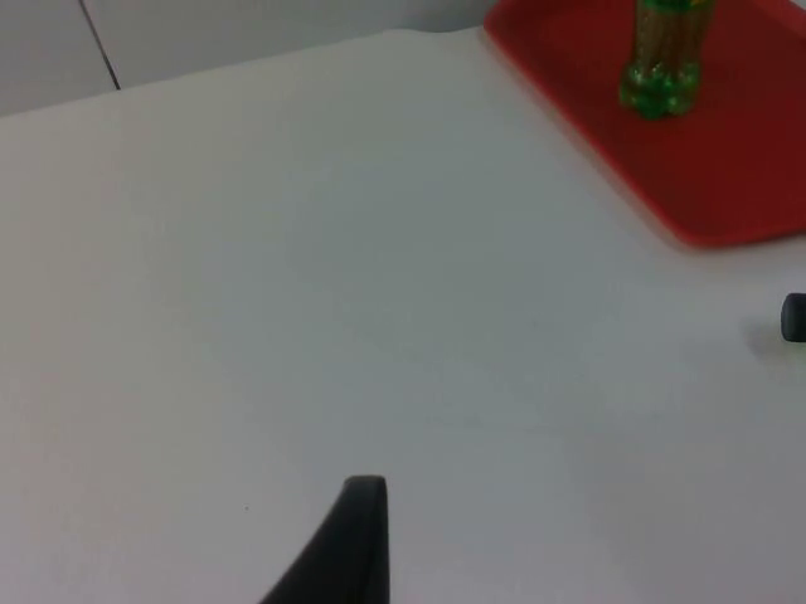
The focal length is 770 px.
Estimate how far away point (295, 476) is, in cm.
44.6
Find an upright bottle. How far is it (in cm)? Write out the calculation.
Location: (663, 57)
Endpoints: (632, 51), (700, 63)
Apparent size = sqrt((700 - 632)^2 + (63 - 51)^2) = 69 px
Real size ≈ 5.2 cm
Distance = focal length * real size / apparent size = 770 * 5.2 / 69 = 58.0 cm
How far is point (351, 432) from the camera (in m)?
0.461
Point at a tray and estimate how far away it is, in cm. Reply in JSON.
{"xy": [719, 162], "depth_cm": 58.6}
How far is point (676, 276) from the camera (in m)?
0.521
